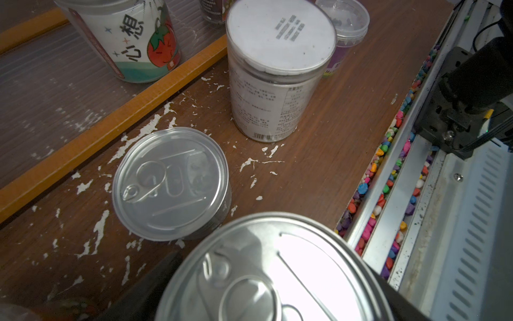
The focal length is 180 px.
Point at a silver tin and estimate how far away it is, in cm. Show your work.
Position in the image: (169, 183)
Edge pixels: (112, 190), (228, 178)
Apparent size = √((228 − 112)² + (190 − 178)²) = 117 px
Physical size ≈ 7.5 cm
Distance from the camera = focal length × physical size / apparent size = 180 × 7.5 / 117 = 11.5 cm
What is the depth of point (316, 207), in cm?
18.8
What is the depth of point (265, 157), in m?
0.202
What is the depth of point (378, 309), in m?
0.061
